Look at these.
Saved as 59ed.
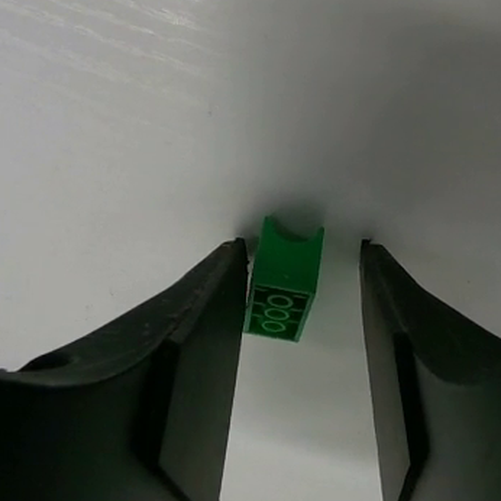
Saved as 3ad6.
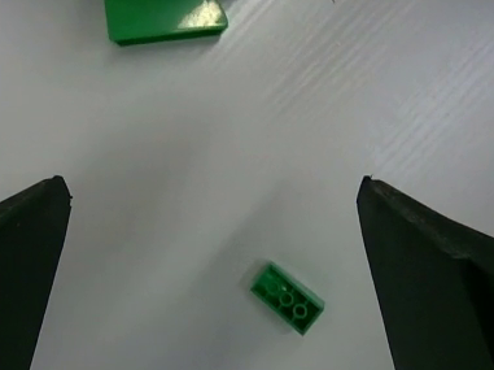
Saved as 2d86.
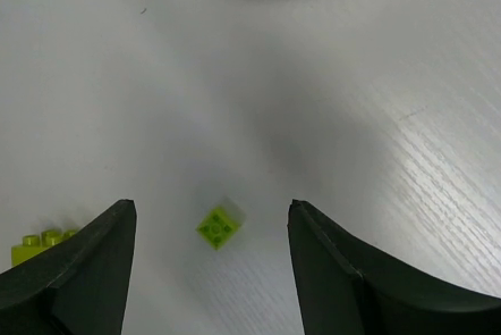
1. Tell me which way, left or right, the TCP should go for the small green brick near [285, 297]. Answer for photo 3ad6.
right
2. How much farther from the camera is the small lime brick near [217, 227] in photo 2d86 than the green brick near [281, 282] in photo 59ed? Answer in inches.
3.8 in
